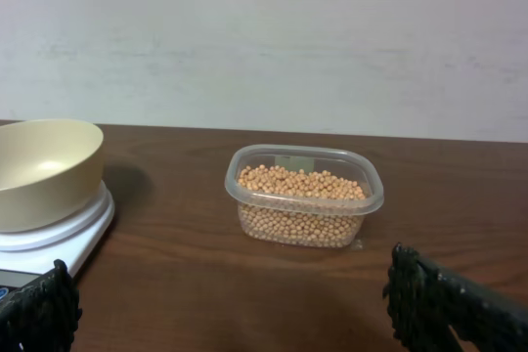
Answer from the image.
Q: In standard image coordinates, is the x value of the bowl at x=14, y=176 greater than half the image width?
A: No.
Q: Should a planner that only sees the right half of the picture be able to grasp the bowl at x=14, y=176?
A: No.
